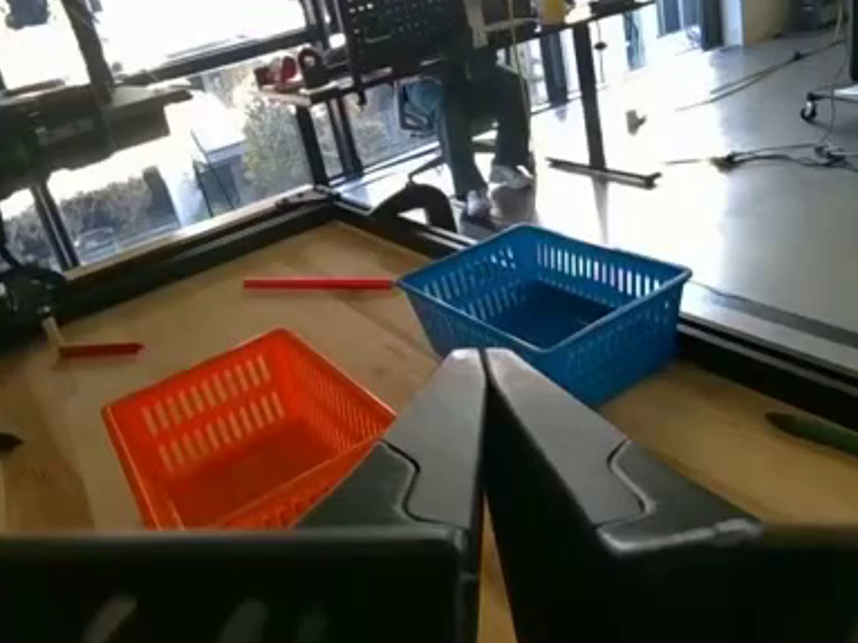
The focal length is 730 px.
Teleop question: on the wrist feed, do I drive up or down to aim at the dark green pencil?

It's down.

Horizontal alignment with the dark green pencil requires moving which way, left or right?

Should be right.

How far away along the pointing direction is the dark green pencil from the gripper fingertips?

Roughly 20.0 centimeters.

